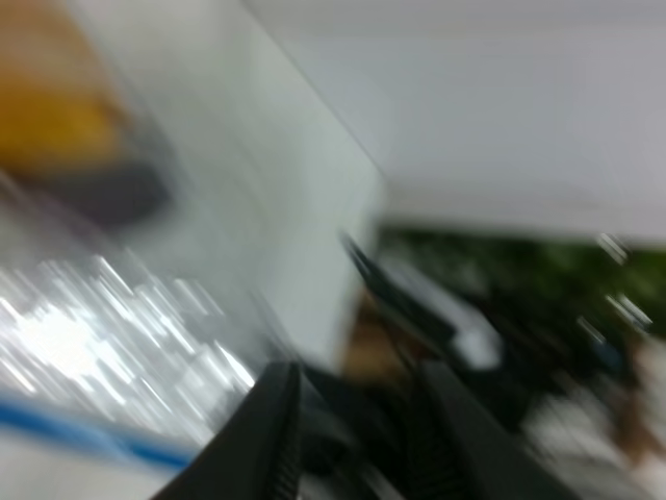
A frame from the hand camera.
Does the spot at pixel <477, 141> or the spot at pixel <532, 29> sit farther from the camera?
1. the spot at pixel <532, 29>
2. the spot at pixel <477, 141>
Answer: 2. the spot at pixel <477, 141>
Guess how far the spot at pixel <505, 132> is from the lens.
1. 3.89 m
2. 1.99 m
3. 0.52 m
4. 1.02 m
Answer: 3. 0.52 m
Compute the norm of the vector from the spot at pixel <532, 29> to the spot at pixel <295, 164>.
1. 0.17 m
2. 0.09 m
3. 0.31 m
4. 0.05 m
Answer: 1. 0.17 m
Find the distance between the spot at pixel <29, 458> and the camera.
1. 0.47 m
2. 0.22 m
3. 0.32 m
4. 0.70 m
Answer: 2. 0.22 m
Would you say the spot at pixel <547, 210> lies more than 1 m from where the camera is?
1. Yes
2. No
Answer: 2. No
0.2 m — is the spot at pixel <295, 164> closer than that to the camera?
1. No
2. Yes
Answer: 1. No
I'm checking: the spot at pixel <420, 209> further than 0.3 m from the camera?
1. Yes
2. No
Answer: 1. Yes
